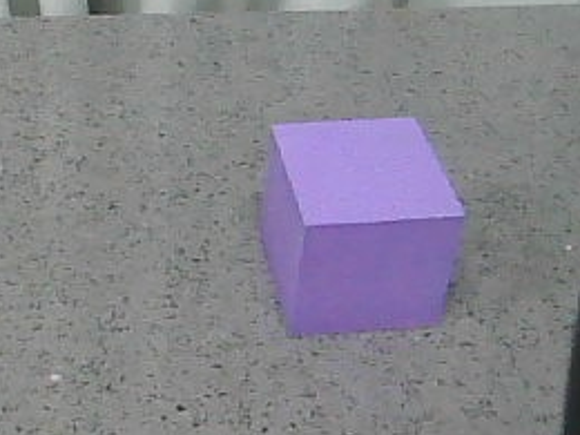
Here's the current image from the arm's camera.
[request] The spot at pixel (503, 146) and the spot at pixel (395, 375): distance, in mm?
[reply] It's about 161 mm.
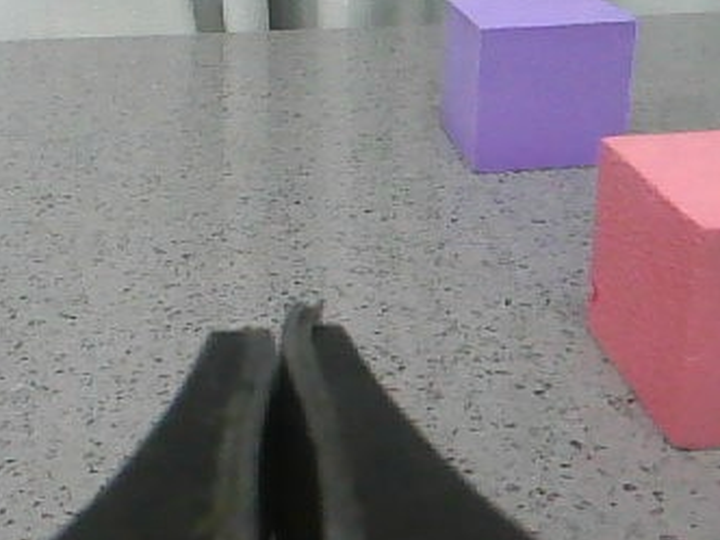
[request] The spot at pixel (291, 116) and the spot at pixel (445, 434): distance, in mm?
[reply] It's about 250 mm.
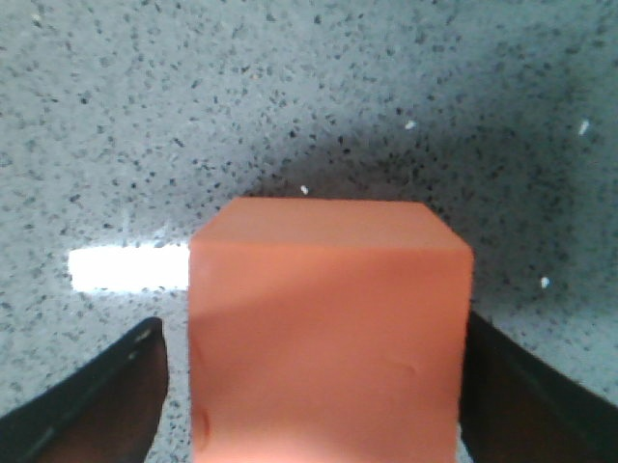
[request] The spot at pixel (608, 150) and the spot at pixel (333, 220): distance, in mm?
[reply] It's about 95 mm.
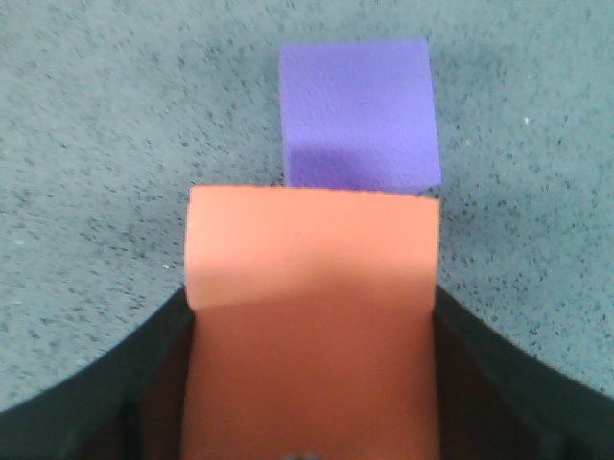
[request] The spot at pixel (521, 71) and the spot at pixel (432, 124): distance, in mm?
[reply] It's about 103 mm.
